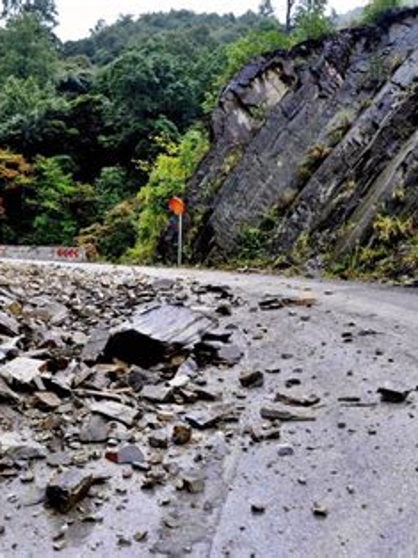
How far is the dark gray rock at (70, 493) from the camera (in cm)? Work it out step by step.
Endpoints: (48, 506), (90, 472)
Physical span ≈ 32.0 cm
Span in the image = √((90 − 48)² + (506 − 472)²) = 54 px
Focal length ≈ 540 px
Distance from the camera = focal length × physical span ÷ span in the image = 540 × 32.0 ÷ 54 = 320.0 cm
